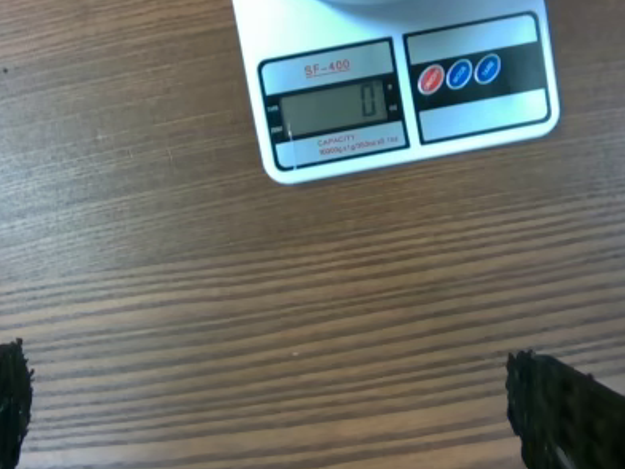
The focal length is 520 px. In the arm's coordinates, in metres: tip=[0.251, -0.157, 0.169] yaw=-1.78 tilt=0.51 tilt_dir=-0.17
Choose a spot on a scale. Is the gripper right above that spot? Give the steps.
Scale: pixel (393, 83)
Spot straight below the gripper: (286, 277)
Gap right in the image ≈ 0.052 m
Gap up in the image ≈ 0.099 m
Image right, in the arm's axes = (cos(yaw), sin(yaw)) = (cos(-1.78), sin(-1.78)) = (-0.208, -0.978)
Image up, in the arm's axes = (-sin(yaw), cos(yaw)) = (0.978, -0.208)
Move = gap right × image right + gap up × image up = 0.052 × (-0.208, -0.978) + 0.099 × (0.978, -0.208) = (0.086, -0.071) m
Target = tip + move = (0.251, -0.157) + (0.086, -0.071) = (0.337, -0.228) m
Distance to move = √(0.086² + (-0.071)²) = 0.112 m
Lined up (within 0.02 m)? 0.112 ≥ 0.02, so no
